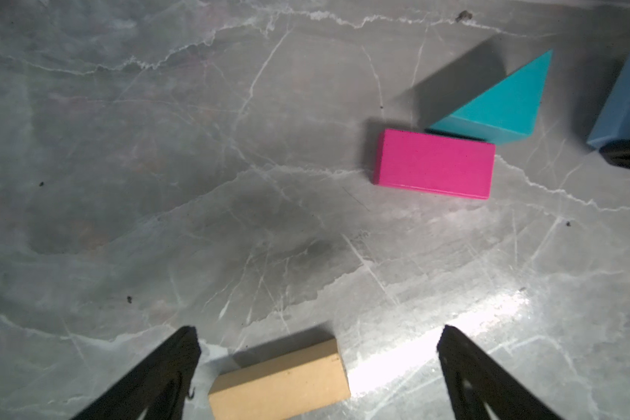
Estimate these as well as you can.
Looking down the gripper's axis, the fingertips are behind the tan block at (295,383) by 0.017 meters.
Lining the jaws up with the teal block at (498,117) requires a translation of 0.083 meters to the right and 0.065 meters up.
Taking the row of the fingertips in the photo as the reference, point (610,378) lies below it.
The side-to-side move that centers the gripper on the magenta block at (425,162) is 0.054 meters to the right.
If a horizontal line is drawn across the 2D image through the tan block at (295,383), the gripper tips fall above it.
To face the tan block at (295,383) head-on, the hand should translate 0.016 meters to the left and 0.060 meters down.
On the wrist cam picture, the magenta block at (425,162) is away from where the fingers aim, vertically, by 0.041 meters up.
